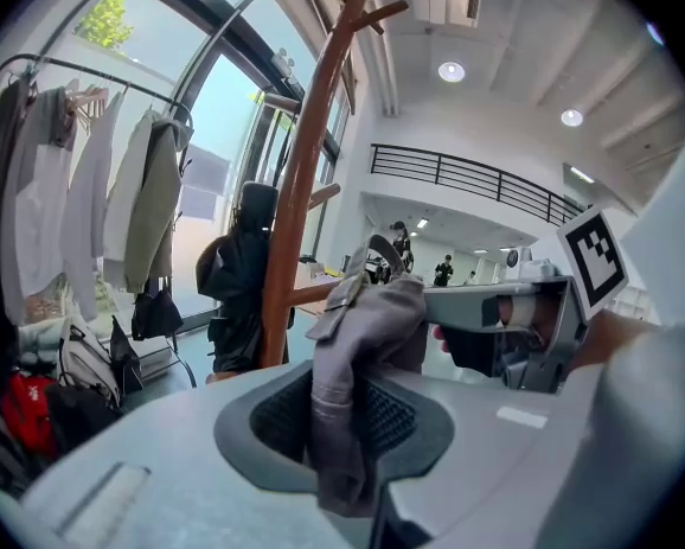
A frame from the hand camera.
- Which is the far one, the point at <196, 179> or the point at <301, 183>?
- The point at <196, 179>.
- How far away does the point at <309, 241> sit from the point where this was shot (m)?
- 2.89 m.
- Kindly provide the distance between the point at <300, 269> and the point at <360, 180>. (in m)
- 2.54 m.
- how about the point at <300, 269>, is it farther than 1 m from the camera
True or false?
- True.
- Identify whichever of the point at <207, 241> and the point at <360, 180> lies farther from the camera.
- The point at <360, 180>.
- What depth does the camera see the point at <251, 224> at (m)?
- 0.16 m.
- how far is the point at <251, 224> from the point at <301, 183> in real life
(in m)
- 0.07 m.
